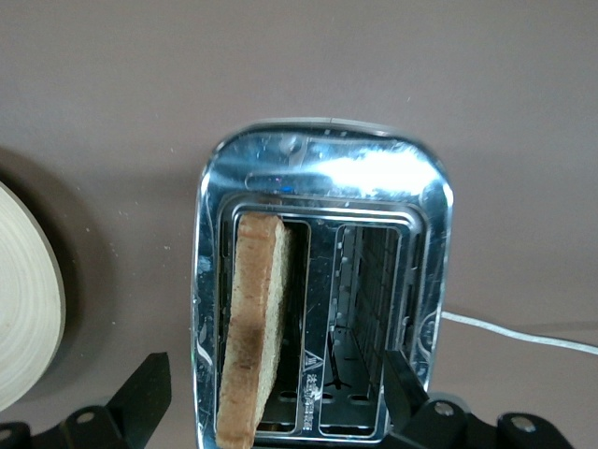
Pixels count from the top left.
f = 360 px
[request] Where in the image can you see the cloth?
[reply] Cloth not visible
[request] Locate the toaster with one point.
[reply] 322,159
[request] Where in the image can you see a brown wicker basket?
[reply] Brown wicker basket not found
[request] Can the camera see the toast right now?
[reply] Yes
